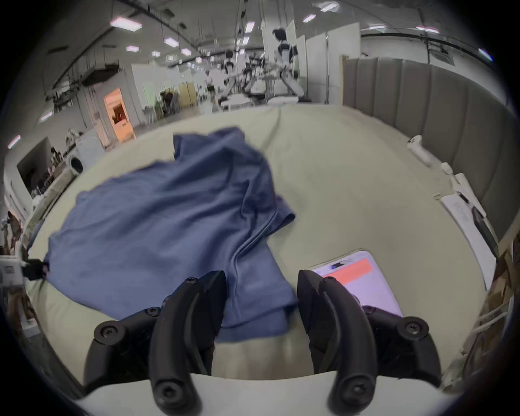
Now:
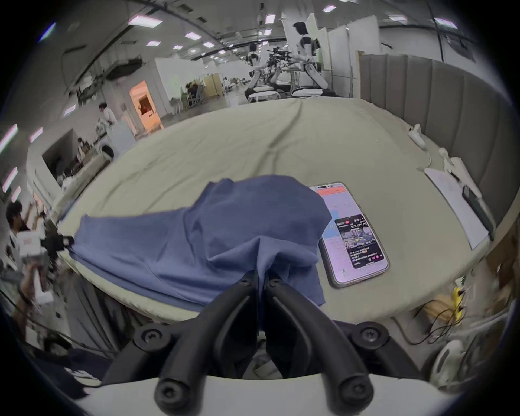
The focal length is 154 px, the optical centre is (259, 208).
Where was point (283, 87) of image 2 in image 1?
[257, 95]
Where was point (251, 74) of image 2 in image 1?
[225, 82]
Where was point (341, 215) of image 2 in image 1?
hidden
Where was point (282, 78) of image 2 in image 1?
[257, 86]
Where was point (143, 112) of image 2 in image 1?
[117, 121]
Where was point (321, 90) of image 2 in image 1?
[297, 98]
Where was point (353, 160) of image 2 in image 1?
[367, 197]
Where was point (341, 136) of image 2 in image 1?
[339, 154]
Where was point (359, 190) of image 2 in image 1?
[387, 259]
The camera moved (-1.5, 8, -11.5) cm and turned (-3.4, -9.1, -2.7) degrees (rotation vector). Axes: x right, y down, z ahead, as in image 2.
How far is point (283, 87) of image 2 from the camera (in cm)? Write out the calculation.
In image 1: (257, 95)
Lens distortion: too large to triangulate
Estimated depth ≈ 368.3 cm
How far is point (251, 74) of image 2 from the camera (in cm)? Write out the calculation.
In image 1: (225, 82)
Lens distortion: too large to triangulate
Estimated depth ≈ 284.0 cm
